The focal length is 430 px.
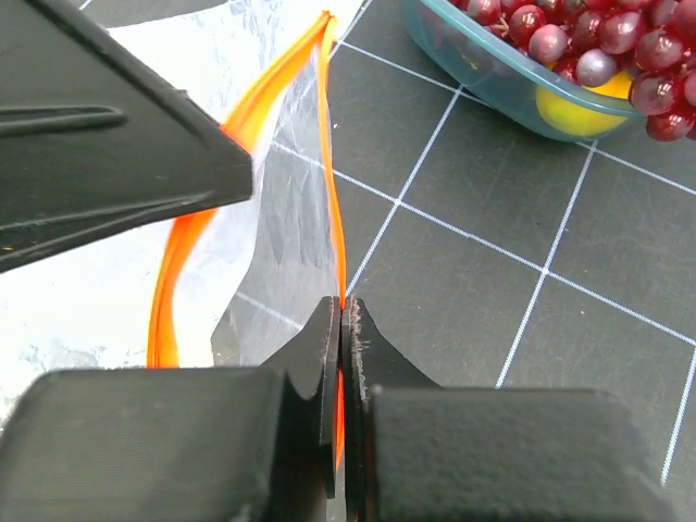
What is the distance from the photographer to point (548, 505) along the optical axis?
0.093ft

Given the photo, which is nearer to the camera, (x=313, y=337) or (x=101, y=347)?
(x=313, y=337)

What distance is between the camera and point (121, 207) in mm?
92

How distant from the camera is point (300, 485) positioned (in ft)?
0.178

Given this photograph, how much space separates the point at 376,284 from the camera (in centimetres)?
27.8

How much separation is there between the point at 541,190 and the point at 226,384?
31.1cm

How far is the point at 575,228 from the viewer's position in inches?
11.50

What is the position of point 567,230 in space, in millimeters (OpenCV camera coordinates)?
(150, -21, 292)

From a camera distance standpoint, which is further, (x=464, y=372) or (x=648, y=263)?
(x=648, y=263)

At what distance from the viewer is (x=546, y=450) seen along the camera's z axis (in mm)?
30

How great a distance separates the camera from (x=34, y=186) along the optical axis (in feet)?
0.263

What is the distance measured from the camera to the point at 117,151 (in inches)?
3.46

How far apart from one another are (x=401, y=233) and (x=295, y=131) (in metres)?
0.110

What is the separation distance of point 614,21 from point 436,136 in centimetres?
12.7

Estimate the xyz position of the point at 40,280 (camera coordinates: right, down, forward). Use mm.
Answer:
(-196, 12, 268)

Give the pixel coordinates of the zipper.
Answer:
(335, 207)

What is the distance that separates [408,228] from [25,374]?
0.836ft
